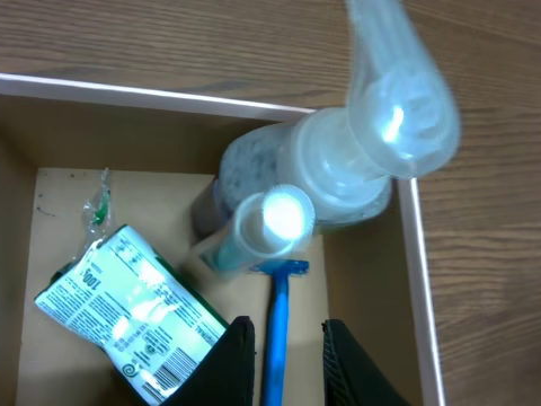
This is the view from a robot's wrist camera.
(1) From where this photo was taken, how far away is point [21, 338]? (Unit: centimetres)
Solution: Around 19.9 cm.
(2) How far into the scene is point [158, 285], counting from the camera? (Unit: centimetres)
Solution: About 19.5 cm from the camera.
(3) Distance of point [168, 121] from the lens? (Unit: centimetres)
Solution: Roughly 16.3 cm from the viewpoint.
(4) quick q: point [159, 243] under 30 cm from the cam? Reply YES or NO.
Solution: YES
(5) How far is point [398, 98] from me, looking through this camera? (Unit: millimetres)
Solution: Around 97 mm.
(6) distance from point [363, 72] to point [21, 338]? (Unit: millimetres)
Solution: It comes to 214 mm.
